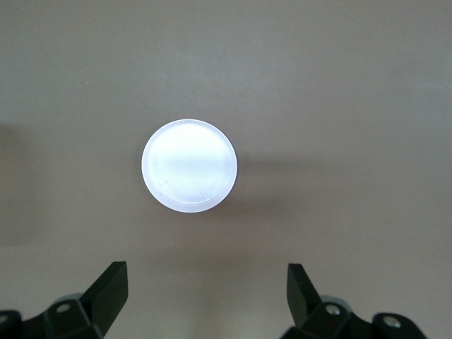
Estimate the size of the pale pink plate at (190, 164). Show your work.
True span ≈ 18.6 cm
Edge pixels: (141, 166), (237, 166)
Span in pixels = 237 − 141 = 96 px
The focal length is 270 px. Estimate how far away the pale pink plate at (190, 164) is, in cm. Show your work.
Distance from the camera = focal length × true span ÷ span in pixels = 270 × 18.6 ÷ 96 = 52.3 cm
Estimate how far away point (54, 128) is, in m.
0.527
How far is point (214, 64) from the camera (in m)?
0.508
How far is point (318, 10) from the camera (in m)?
0.492
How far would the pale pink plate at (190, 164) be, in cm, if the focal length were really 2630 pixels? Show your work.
Distance from the camera = focal length × true span ÷ span in pixels = 2630 × 18.6 ÷ 96 = 509.6 cm
